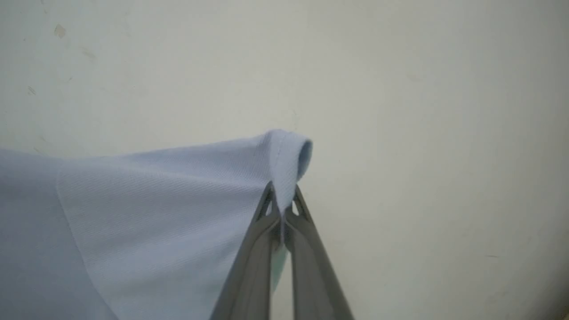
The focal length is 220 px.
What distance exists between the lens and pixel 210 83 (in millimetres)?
296
